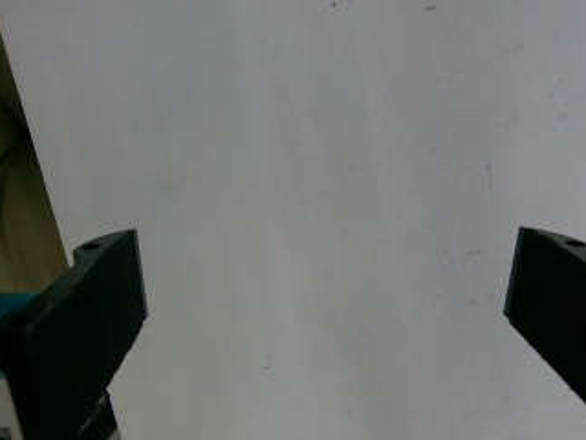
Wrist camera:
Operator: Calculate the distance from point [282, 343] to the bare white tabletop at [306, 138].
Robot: The distance is about 11.6 cm.
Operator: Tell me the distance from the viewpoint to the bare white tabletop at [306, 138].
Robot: Somewhere near 21.2 cm.
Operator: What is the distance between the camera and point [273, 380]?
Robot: The depth is 23.2 cm.
